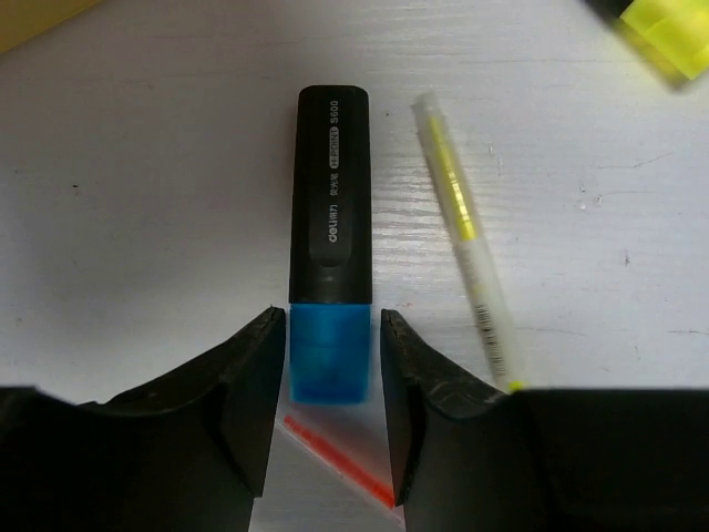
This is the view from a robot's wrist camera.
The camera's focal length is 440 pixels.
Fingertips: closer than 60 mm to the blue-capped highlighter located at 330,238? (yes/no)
yes
